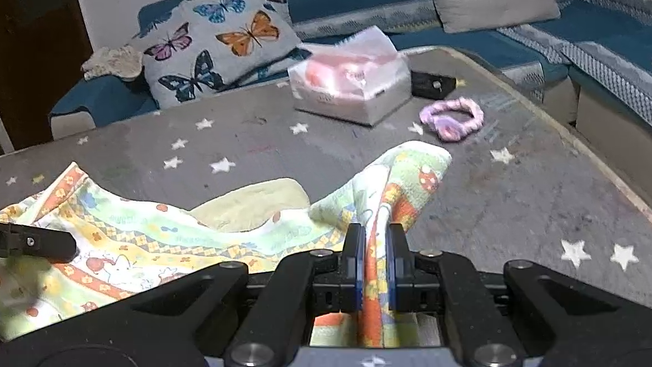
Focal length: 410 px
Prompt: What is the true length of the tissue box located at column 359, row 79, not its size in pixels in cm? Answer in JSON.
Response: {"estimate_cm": 14.2}

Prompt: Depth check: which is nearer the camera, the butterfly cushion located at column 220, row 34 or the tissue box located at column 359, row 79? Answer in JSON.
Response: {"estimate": "tissue box"}

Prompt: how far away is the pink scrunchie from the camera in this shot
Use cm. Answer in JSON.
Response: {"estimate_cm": 39.1}

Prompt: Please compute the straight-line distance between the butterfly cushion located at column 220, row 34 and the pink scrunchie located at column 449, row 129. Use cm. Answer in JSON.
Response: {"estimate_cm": 133.2}

